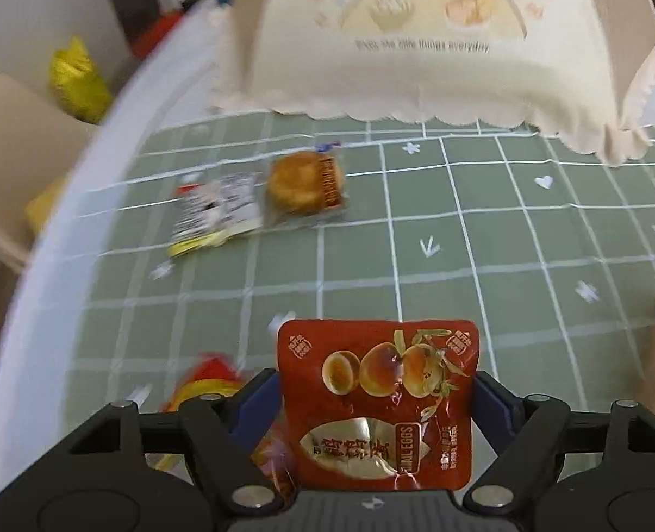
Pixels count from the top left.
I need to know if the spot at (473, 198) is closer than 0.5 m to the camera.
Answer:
Yes.
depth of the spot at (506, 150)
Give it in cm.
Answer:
About 30.2 cm.
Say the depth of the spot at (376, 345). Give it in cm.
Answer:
About 12.0 cm.
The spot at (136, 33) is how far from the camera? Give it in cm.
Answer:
About 262.3 cm.
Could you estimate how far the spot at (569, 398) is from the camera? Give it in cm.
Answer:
About 18.6 cm.
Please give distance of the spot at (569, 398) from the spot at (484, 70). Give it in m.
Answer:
About 0.270 m.
